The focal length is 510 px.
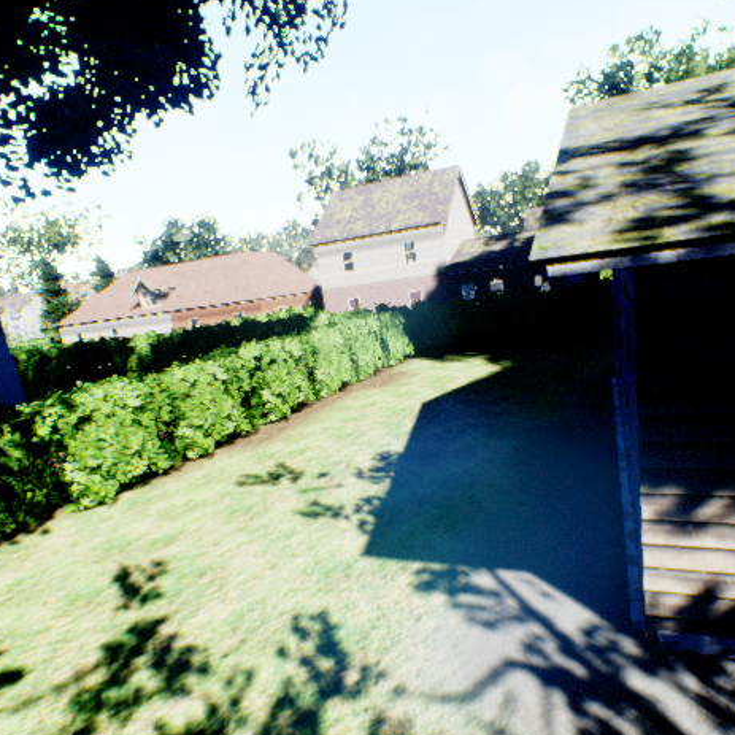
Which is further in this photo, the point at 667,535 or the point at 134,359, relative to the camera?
the point at 134,359

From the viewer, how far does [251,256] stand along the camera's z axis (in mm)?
49740

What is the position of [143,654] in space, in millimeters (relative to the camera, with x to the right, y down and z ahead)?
(-2410, 3125, 5533)

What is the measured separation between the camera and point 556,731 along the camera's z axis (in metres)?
3.78

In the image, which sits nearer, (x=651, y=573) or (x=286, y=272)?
(x=651, y=573)

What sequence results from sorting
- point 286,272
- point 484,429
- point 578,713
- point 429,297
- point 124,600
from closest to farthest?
point 578,713, point 124,600, point 484,429, point 429,297, point 286,272

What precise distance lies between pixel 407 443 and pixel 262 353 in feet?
17.4

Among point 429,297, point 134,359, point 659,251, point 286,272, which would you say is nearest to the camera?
point 659,251

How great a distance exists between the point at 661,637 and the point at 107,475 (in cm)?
975

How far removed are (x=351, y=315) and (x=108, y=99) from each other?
496 inches

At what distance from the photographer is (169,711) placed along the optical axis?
467cm

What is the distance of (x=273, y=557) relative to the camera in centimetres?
715

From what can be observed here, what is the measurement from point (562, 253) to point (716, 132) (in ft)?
9.29

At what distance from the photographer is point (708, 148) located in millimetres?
4001

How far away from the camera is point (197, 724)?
4461mm

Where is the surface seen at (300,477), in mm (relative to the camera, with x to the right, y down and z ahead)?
(-1302, 2204, 10159)

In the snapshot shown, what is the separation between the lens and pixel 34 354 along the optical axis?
35.0 meters

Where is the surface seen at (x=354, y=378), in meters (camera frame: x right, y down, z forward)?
(-0.40, 0.42, 18.10)

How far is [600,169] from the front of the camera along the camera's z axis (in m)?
4.36

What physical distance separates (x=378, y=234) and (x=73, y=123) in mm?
23816

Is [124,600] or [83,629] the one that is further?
[124,600]

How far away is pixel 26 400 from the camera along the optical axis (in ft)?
89.6

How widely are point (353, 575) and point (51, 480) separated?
266 inches
